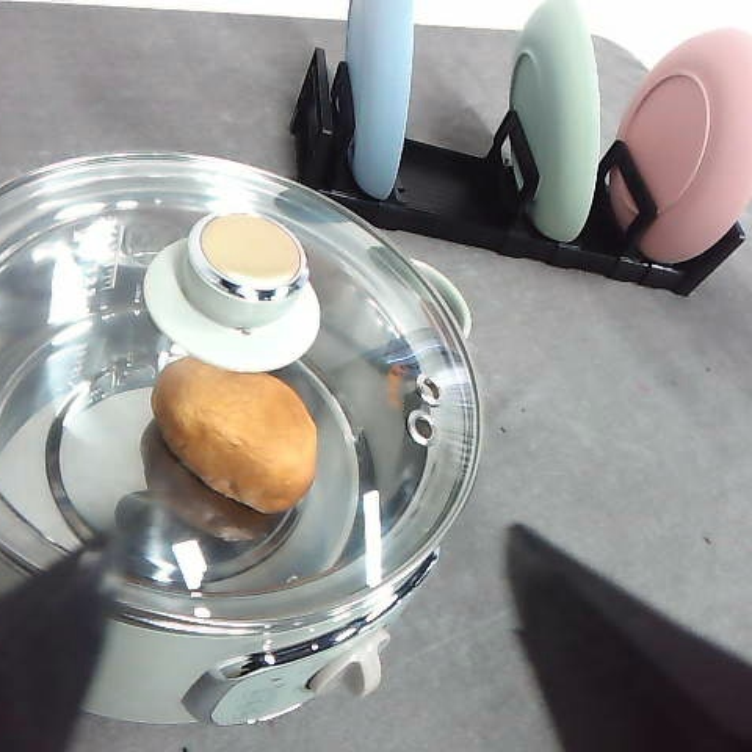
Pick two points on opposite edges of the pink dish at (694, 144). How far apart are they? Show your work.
Physical span: about 17.1 cm
Edges: (685, 41), (717, 240)
Apparent span = sqrt((717 - 685)^2 + (240 - 41)^2) = 202 px
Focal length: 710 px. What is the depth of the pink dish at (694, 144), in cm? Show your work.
Depth = focal length * physical span / apparent span = 710 * 17.1 / 202 = 60.1 cm
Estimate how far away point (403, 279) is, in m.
0.37
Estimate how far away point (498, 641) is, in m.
0.42
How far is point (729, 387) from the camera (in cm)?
64.4
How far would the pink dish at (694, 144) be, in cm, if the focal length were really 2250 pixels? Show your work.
Depth = focal length * physical span / apparent span = 2250 * 17.1 / 202 = 190.5 cm
